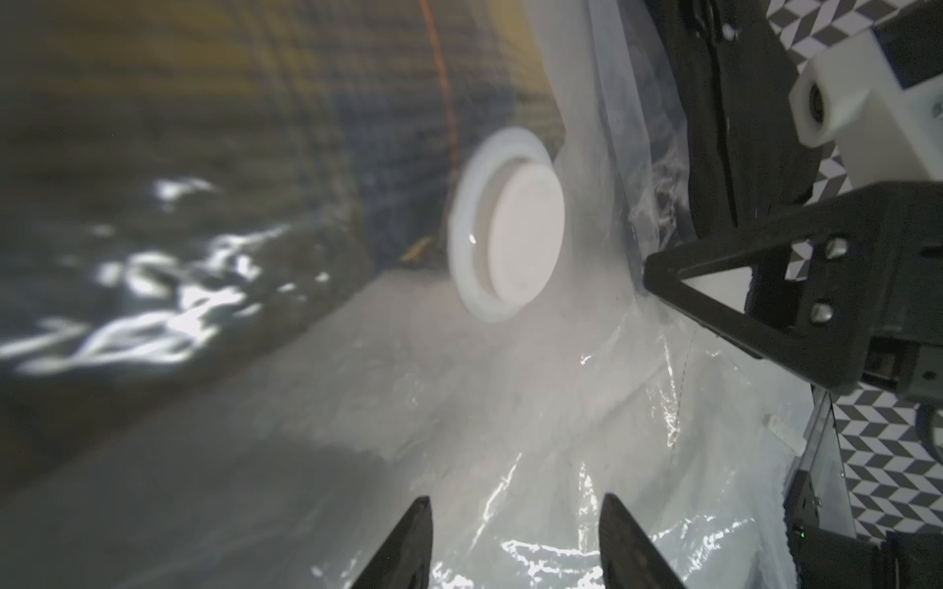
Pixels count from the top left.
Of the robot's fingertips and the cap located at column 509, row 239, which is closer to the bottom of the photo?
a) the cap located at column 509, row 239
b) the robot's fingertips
b)
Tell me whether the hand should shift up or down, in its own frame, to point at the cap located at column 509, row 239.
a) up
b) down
a)
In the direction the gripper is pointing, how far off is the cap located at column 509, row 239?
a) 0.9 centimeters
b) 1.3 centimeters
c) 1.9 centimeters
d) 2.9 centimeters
d)
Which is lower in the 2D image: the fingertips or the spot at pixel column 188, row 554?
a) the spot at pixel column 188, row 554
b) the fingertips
a)
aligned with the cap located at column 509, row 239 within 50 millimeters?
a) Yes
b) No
b)
